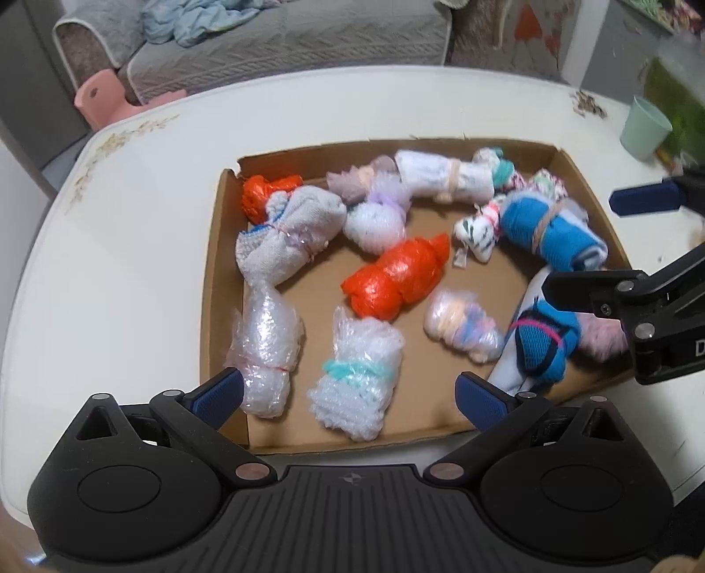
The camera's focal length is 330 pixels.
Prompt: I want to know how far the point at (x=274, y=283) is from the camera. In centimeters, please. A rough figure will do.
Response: Maybe 23 cm.

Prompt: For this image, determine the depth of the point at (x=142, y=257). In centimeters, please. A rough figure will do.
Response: Maybe 27 cm.

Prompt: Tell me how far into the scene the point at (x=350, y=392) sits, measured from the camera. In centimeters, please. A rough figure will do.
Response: 18 cm from the camera.

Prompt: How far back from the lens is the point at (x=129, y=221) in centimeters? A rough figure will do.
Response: I'd estimate 29 cm.

